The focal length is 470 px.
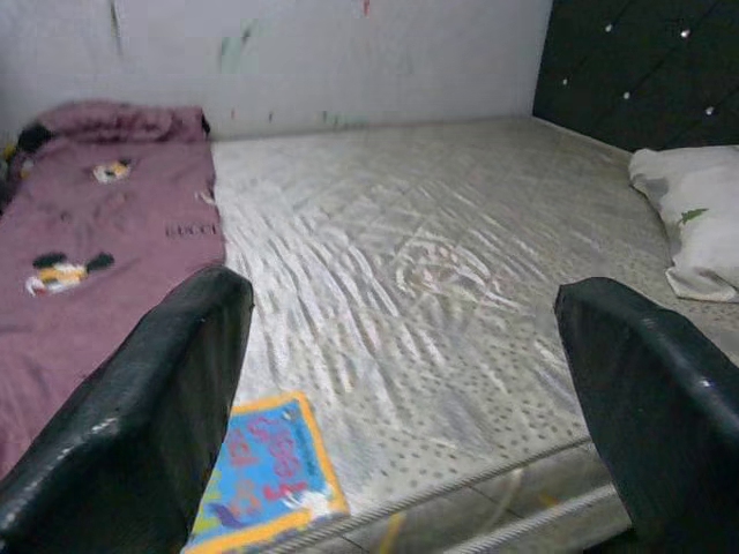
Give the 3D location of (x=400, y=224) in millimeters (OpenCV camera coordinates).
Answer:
(62, -104, 1007)

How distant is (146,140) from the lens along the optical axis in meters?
1.313

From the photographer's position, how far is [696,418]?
0.062 meters

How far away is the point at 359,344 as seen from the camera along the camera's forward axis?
0.677 m

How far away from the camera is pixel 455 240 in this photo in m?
0.950

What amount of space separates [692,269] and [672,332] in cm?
88.8

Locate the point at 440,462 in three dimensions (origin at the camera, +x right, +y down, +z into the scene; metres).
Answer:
(0.076, 0.208, 0.516)

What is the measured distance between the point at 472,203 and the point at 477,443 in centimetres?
69.1

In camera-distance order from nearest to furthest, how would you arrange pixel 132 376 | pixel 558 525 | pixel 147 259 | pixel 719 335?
pixel 132 376 → pixel 558 525 → pixel 719 335 → pixel 147 259

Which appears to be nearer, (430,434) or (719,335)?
(430,434)

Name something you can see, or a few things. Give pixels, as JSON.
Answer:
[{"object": "marked wall", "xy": [290, 52]}]

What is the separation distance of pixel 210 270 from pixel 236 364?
19 millimetres

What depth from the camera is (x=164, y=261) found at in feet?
2.734

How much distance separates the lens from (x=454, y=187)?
3.942 feet

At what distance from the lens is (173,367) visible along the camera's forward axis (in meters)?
0.064

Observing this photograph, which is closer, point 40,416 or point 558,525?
point 40,416

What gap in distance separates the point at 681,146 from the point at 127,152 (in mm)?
1540

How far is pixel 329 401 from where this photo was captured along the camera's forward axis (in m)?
0.586
